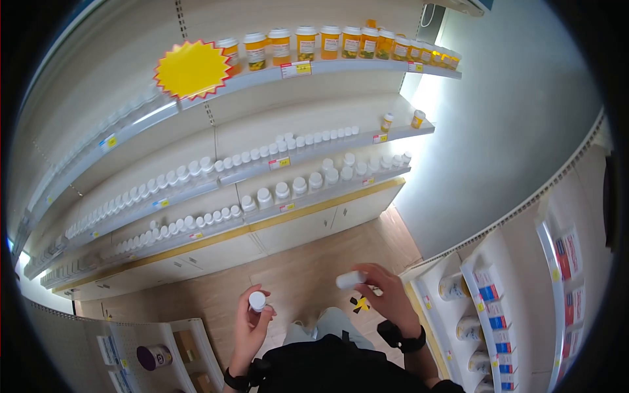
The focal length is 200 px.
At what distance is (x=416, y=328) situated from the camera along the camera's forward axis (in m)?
0.25

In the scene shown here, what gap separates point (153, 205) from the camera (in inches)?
20.14

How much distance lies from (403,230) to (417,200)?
10.83 inches

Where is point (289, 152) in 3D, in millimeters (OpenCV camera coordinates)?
(-68, -147, 598)

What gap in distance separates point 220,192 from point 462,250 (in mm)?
1203

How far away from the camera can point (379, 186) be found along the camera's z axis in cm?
105.5

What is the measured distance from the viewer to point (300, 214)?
3.235 ft

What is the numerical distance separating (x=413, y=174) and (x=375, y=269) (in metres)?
1.26

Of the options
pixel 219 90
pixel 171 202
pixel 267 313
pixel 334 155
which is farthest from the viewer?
pixel 334 155

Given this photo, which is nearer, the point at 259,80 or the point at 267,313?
the point at 267,313

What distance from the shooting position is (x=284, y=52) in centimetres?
32.3

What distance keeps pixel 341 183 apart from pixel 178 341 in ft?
4.25

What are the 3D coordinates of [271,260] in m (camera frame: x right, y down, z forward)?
(-0.297, 0.429, 1.412)

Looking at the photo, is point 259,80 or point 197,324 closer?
point 259,80

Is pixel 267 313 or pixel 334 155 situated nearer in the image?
pixel 267 313

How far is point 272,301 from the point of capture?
1.26 metres

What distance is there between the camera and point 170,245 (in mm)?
761

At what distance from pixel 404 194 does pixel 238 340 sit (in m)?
1.57

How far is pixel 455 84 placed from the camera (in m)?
0.83

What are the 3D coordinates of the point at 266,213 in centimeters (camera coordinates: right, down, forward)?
(-19.8, 5.5, 86.7)

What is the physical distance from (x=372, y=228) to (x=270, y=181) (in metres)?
0.96

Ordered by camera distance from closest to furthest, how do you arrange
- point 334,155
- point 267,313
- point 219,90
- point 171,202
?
1. point 267,313
2. point 219,90
3. point 171,202
4. point 334,155

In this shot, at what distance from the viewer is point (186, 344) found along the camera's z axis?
780 millimetres
